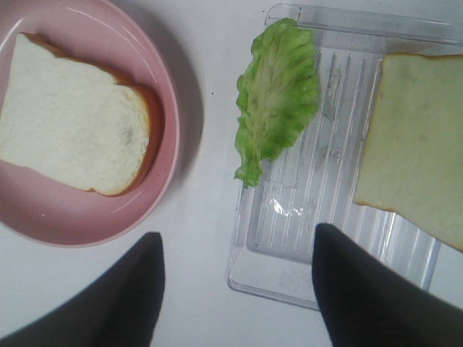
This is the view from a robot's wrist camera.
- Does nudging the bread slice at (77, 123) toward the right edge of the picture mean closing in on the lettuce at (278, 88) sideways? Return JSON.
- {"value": "yes"}
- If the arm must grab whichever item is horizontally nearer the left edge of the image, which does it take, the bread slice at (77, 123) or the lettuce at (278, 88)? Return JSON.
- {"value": "the bread slice"}
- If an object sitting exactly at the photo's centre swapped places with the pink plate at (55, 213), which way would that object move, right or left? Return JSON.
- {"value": "left"}
